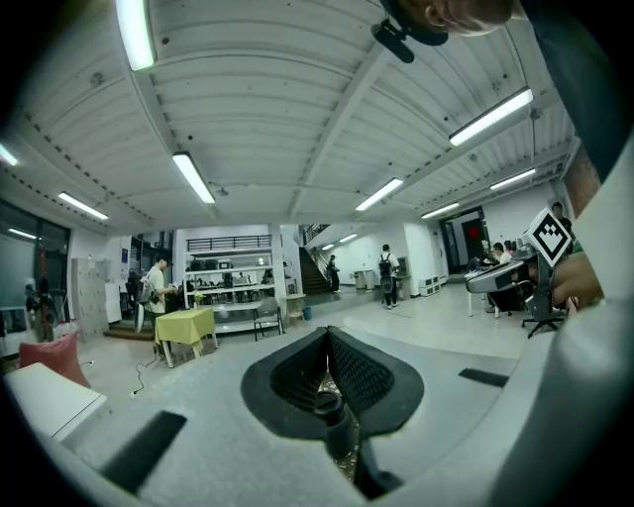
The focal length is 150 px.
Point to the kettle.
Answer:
(327,403)

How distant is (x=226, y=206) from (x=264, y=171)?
1538 millimetres

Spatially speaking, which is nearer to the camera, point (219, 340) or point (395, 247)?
point (219, 340)

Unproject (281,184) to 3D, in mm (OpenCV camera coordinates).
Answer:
(-712, -1178, 2379)

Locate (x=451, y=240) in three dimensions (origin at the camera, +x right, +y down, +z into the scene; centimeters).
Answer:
(508.1, -53.4, 490.8)

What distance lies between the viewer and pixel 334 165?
2.30m

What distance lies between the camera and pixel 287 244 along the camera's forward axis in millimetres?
5770

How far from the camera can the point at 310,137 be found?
5.404 feet

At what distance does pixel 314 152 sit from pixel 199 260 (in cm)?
312.1

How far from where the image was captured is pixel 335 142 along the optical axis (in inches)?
70.02

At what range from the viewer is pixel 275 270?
3537mm

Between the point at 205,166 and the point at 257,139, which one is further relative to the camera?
the point at 205,166

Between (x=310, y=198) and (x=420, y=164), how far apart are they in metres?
2.41

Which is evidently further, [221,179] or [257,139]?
[221,179]

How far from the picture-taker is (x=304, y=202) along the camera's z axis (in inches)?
138.54

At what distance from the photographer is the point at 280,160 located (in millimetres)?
2013

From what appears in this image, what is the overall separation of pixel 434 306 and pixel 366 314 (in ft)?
5.57

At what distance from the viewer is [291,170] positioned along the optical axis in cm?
229.6
